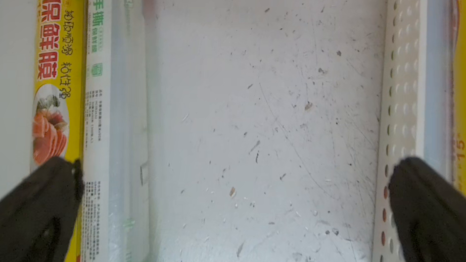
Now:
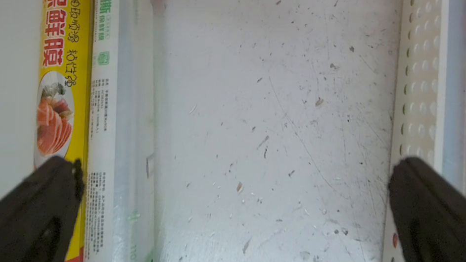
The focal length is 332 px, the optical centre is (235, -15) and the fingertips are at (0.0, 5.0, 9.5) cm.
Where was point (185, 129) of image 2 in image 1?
[178, 136]
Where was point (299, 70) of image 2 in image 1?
[288, 75]
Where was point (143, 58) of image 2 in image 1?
[135, 68]
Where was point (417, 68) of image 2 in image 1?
[400, 70]
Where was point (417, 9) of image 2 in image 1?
[399, 13]
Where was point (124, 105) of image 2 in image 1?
[118, 115]
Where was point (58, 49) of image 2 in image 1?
[52, 62]
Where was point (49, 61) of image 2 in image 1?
[43, 74]
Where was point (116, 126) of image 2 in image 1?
[110, 135]
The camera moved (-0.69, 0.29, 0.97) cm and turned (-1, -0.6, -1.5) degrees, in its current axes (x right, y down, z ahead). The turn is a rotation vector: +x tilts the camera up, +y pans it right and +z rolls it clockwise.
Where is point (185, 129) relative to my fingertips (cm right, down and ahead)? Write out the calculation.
Match in image 1: (178, 136)
Lens distortion: small
Without the rotation = (178, 136) rotated by (1, 0.6, 1.5) degrees = (178, 127)
Disparity in x = 178 - 185 = -7 px, too small to triangulate
Depth: about 28.5 cm
Right of the camera: about -4.3 cm
Down from the camera: about 11.6 cm
Offset = (right, down, depth) - fingertips = (-4.3, 11.6, 28.5) - (0.0, 5.0, 9.5) = (-4.3, 6.6, 19.0) cm
Would closing now pinch that exact spot? no
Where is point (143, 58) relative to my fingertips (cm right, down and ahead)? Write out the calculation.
Match in image 1: (135, 68)
Lens distortion: small
Without the rotation = (135, 68) rotated by (1, 0.6, 1.5) degrees = (137, 59)
Disparity in x = 137 - 143 = -6 px, too small to triangulate
Depth: about 26.8 cm
Right of the camera: about -7.5 cm
Down from the camera: about 5.5 cm
Offset = (right, down, depth) - fingertips = (-7.5, 5.5, 26.8) - (0.0, 5.0, 9.5) = (-7.5, 0.5, 17.3) cm
Would closing now pinch that exact spot? no
